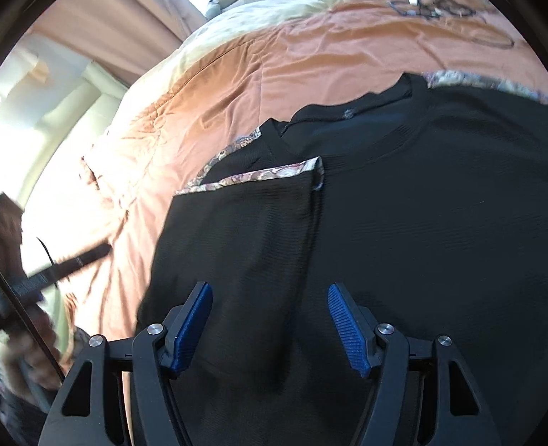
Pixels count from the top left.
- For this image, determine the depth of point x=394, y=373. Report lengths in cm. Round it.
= 5
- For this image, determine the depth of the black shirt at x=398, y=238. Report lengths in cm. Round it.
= 13
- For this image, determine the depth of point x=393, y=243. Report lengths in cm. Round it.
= 13
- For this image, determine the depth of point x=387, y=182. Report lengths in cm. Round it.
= 15
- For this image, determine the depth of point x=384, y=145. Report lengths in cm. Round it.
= 16
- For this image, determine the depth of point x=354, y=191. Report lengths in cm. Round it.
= 16
